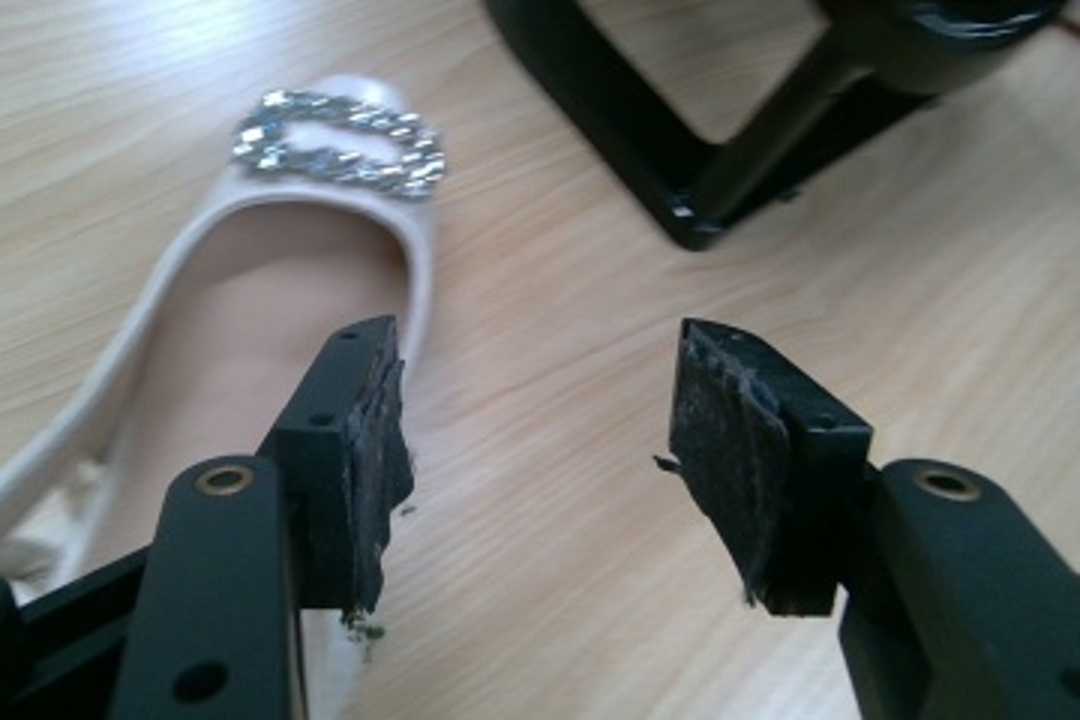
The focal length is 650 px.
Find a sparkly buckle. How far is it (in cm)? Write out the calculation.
Location: (406, 178)
Edges: (242, 125), (443, 160)
Size in the image = √((443 - 242)² + (160 - 125)²) = 204 px
Real size ≈ 5.6 cm
Depth = focal length · real size / size in the image = 650 · 5.6 / 204 = 17.8 cm
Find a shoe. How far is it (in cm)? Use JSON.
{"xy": [298, 256], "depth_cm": 19.6}
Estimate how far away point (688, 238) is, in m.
0.248
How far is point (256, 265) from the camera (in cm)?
19.3
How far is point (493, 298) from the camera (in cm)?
22.4
